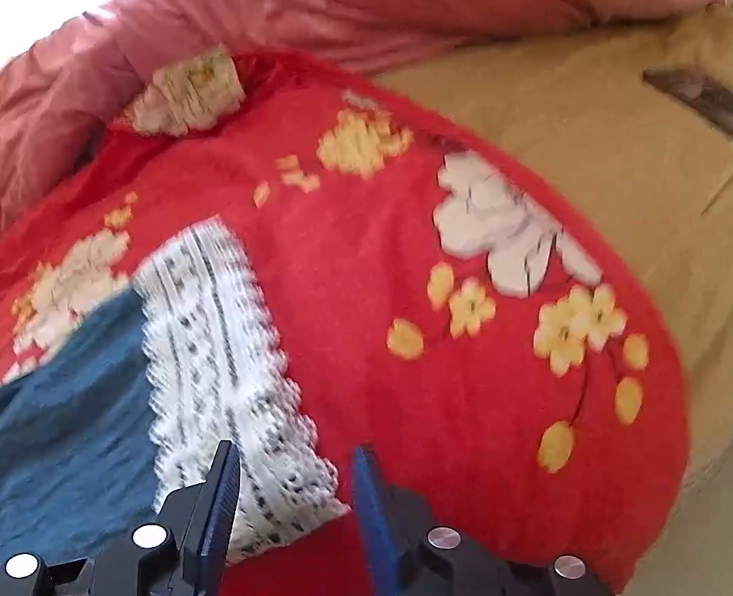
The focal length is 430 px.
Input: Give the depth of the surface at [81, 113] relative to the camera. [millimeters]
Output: 465
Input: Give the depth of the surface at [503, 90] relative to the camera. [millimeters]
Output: 320
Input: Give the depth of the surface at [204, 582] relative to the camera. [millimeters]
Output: 60
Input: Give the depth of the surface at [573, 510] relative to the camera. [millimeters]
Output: 126
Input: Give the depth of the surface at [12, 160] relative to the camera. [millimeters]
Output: 485
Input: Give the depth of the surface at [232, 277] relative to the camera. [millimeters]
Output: 226
